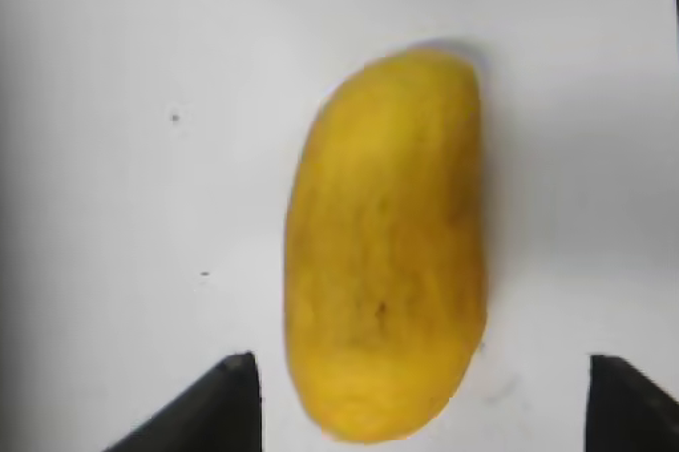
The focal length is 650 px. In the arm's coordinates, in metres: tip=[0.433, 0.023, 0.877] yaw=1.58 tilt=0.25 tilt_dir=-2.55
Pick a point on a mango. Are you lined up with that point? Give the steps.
Mango: at (384, 301)
Where the gripper would land: (454, 298)
Gap right in the image ≈ -0.020 m
Gap up in the image ≈ 0.000 m
Image right, in the arm's axes = (cos(yaw), sin(yaw)) = (cos(1.58), sin(1.58)) = (-0.009, 1.000)
Image up, in the arm's axes = (-sin(yaw), cos(yaw)) = (-1.000, -0.009)
Move = gap right × image right + gap up × image up = -0.020 × (-0.009, 1.000) + 0.000 × (-1.000, -0.009) = (0.000, -0.020) m
Goal = tip + move = (0.433, 0.023) + (0.000, -0.020) = (0.433, 0.003) m
Length of the move = √(0.000² + (-0.020)²) = 0.02000 m
Lined up (within 0.02 m)? 0.02000 ≥ 0.02, so no
